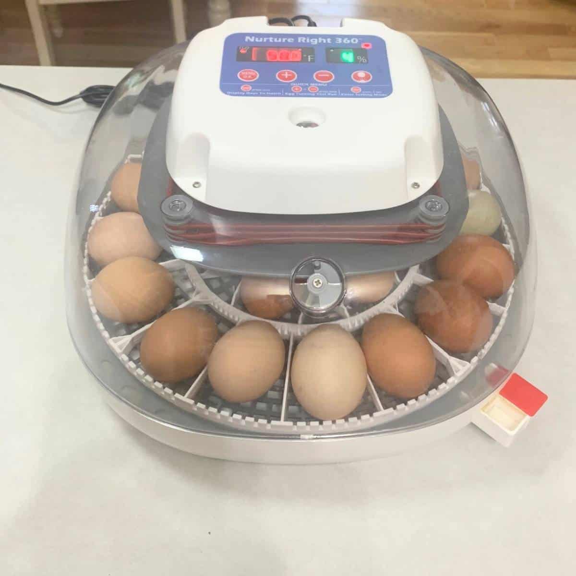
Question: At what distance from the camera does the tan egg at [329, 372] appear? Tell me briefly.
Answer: The camera is 21.3 inches from the tan egg at [329, 372].

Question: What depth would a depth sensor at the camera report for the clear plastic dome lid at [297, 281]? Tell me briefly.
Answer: Roughly 21.5 inches.

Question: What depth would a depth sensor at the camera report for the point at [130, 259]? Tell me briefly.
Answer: The depth is 23.1 inches.

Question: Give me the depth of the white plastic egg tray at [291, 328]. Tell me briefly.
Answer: It's about 22.5 inches away.

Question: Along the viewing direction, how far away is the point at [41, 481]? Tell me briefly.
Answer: Maybe 22.9 inches.

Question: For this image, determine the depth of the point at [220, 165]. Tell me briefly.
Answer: Roughly 20.9 inches.

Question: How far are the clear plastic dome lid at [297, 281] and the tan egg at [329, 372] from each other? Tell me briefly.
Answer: That's roughly 2.3 inches.

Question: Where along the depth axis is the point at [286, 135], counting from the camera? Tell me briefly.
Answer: Roughly 21.2 inches from the viewpoint.

